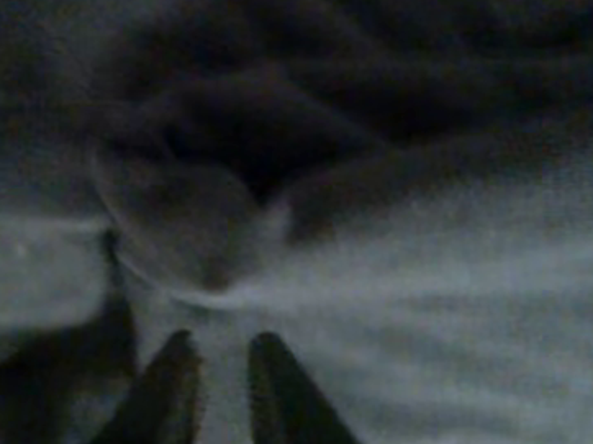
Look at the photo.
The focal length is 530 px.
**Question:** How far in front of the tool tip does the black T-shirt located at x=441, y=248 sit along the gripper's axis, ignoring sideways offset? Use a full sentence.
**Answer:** The black T-shirt located at x=441, y=248 lies ahead of the gripper tips, along the gripper axis, by 2.4cm.

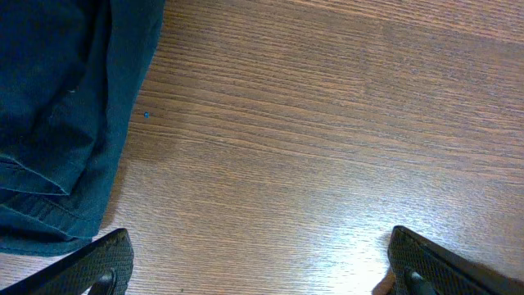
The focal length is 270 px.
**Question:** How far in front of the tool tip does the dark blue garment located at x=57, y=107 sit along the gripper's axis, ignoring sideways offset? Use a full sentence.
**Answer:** The dark blue garment located at x=57, y=107 lies ahead of the gripper tips, along the gripper axis, by 5.9cm.

